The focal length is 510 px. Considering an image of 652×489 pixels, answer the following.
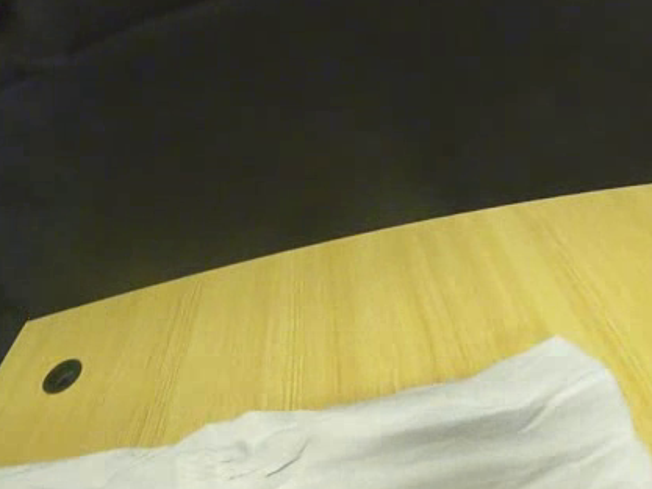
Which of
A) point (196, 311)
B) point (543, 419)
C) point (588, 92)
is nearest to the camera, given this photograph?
point (543, 419)

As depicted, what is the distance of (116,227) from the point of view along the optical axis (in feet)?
1.724

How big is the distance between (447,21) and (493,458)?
14.88 inches

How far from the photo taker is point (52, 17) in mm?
348

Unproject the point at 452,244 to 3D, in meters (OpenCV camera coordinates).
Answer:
(0.131, -0.004, 0.509)

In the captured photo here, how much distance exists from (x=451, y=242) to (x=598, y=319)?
7.18 inches

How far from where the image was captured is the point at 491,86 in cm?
42.9

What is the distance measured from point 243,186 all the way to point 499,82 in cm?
27.9

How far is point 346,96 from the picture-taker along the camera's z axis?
437 mm

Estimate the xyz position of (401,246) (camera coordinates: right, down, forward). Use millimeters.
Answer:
(80, 0, 531)

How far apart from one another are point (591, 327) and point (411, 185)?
0.238 m

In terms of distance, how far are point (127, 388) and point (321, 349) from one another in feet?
0.692

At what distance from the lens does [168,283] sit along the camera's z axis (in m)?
0.610

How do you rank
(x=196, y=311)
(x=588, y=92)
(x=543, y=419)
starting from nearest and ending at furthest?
1. (x=543, y=419)
2. (x=588, y=92)
3. (x=196, y=311)

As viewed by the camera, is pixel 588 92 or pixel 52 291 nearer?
pixel 588 92

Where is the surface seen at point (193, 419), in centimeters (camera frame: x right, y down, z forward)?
(-11.6, 17.4, 40.3)

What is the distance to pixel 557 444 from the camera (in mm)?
254

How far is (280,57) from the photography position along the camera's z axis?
0.406 m

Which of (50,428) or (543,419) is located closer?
(543,419)

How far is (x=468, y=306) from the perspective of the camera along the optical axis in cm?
42.9

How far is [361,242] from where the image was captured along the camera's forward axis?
55.8 centimetres

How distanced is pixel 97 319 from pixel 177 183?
255 millimetres
